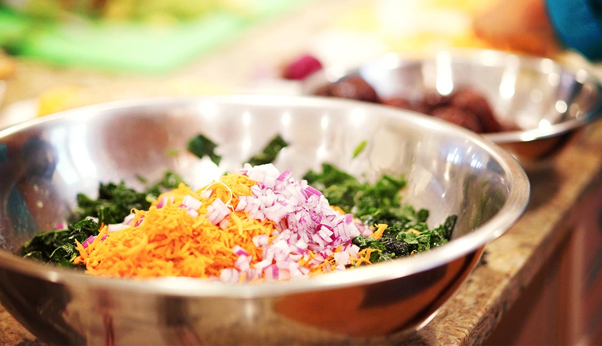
Q1. closer to camera: the brown round food near (476, 108) or the pile of shredded carrot near (187, 238)? Return JSON.
A1. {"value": "pile of shredded carrot"}

Q2. Longest visible extent of the pile of shredded carrot near (187, 238), in m? No need to be exact. Return JSON.
A2. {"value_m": 0.17}

